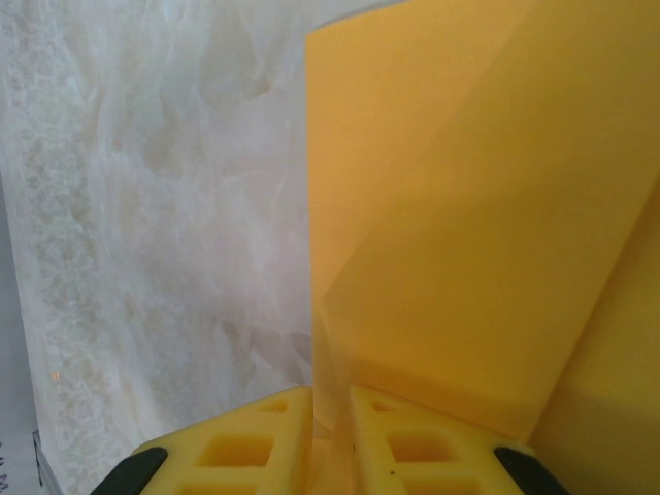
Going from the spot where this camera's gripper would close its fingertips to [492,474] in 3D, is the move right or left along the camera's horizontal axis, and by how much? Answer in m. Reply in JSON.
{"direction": "right", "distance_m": 0.022}

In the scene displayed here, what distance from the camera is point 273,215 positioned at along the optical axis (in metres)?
0.109

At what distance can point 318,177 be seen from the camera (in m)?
0.093

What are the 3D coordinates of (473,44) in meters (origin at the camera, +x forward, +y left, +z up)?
(0.064, -0.023, 0.033)

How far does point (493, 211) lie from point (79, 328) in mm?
294

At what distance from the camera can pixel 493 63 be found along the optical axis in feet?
0.204

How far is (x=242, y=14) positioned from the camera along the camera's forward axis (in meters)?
0.107

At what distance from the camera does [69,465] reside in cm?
36.9

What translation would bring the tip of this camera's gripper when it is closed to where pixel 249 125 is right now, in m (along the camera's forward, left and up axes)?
(0.018, 0.023, 0.070)

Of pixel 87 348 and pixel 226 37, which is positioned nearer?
pixel 226 37

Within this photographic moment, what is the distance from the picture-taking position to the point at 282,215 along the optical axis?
0.107 m

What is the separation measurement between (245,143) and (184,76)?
0.136ft

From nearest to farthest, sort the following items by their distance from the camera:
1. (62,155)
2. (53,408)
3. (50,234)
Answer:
1. (62,155)
2. (50,234)
3. (53,408)

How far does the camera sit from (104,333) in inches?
9.28

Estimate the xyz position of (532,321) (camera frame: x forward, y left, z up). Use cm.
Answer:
(6.4, -3.2, -1.1)

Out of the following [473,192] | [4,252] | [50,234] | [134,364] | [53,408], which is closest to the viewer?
[473,192]

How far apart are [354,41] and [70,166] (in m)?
0.225

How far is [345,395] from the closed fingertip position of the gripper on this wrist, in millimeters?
4

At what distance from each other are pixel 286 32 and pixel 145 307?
0.138m

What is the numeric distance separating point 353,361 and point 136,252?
0.132m

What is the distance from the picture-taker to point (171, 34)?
135 mm

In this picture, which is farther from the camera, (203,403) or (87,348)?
(87,348)

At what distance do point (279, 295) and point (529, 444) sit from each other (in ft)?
0.224

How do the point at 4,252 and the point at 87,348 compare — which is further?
the point at 4,252

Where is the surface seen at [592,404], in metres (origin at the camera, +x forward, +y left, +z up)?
(0.060, -0.039, -0.023)

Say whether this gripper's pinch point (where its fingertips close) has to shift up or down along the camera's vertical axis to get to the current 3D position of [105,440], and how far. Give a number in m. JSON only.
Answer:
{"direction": "down", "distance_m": 0.090}

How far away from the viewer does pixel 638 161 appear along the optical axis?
52mm
